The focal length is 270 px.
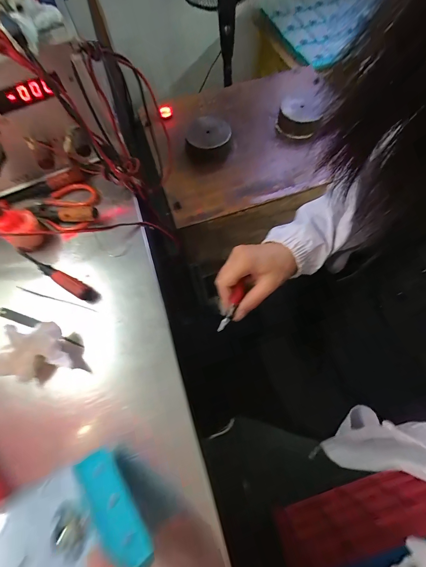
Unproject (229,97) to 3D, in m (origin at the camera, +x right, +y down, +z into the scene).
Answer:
(0.038, -0.429, 0.625)

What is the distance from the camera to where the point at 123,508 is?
8.57 inches

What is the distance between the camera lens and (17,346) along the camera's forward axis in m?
0.27

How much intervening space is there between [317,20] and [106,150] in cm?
137.7

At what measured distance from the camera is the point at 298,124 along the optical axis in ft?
1.86

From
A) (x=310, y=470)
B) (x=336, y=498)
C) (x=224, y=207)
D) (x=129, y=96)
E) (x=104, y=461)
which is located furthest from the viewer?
(x=310, y=470)

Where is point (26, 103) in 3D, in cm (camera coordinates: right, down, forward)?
(-22.0, -21.2, 31.9)

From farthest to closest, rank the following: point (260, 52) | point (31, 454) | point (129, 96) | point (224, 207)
point (260, 52)
point (129, 96)
point (224, 207)
point (31, 454)

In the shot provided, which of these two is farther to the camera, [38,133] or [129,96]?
[129,96]

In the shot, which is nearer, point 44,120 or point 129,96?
point 44,120

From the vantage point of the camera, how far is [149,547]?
0.656ft

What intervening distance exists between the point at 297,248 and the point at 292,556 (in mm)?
769

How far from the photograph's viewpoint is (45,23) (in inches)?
11.46

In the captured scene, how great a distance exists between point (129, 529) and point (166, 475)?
105 mm

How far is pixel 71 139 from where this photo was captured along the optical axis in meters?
0.35

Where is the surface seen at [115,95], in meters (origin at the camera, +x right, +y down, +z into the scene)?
(-0.195, -0.377, 0.543)

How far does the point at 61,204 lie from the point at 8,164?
78 millimetres

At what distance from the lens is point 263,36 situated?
1.13m

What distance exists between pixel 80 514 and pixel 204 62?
1.70 metres

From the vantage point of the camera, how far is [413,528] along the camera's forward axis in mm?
611

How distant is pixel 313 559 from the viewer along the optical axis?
2.059 feet

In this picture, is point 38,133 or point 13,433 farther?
point 38,133

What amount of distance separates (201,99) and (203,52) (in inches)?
35.62
